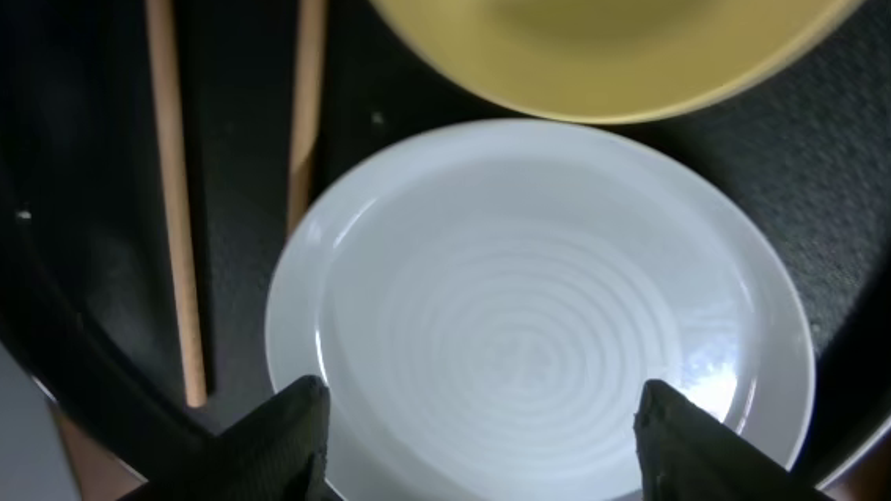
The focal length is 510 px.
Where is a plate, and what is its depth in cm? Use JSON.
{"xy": [524, 270], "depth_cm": 18.1}
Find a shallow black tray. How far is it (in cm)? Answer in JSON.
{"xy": [835, 149], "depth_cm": 15.1}
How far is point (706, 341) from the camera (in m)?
0.18
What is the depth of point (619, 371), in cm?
18.8
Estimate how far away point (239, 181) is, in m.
0.19
